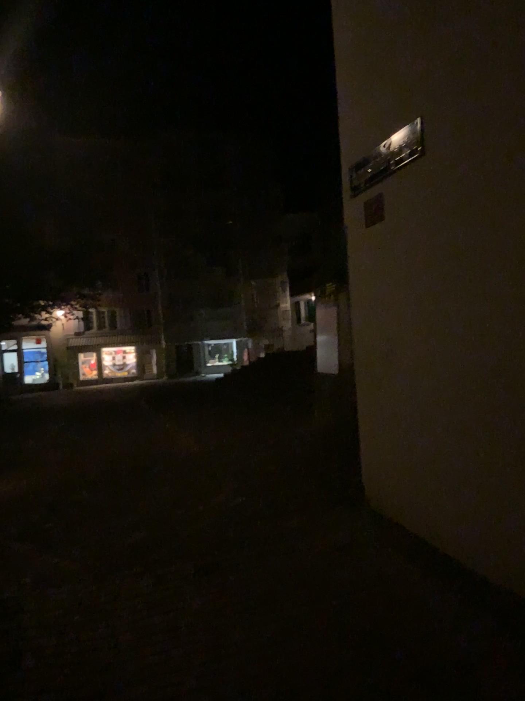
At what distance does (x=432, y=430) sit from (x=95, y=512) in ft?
10.00

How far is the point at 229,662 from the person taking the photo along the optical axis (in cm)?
269

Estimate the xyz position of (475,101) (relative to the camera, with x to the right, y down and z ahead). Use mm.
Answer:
(1009, -1134, 2754)

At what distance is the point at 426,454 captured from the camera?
3.38m

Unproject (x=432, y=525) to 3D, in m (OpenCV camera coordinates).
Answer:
(0.98, 1.05, 3.37)

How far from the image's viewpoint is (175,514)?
15.8 ft

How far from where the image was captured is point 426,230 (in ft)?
10.6

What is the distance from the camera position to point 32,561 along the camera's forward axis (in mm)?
3988

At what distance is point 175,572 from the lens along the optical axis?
369 centimetres

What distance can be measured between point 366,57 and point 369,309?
1607mm

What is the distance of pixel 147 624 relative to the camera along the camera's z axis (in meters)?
3.09

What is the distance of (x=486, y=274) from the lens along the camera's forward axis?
2.79 metres

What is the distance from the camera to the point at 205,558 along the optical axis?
3.86 m

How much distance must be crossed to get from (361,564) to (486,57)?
111 inches

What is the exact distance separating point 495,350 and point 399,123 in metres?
1.48

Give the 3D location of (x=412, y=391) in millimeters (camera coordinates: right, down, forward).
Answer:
(901, 289, 3479)

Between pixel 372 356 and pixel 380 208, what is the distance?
0.96 metres
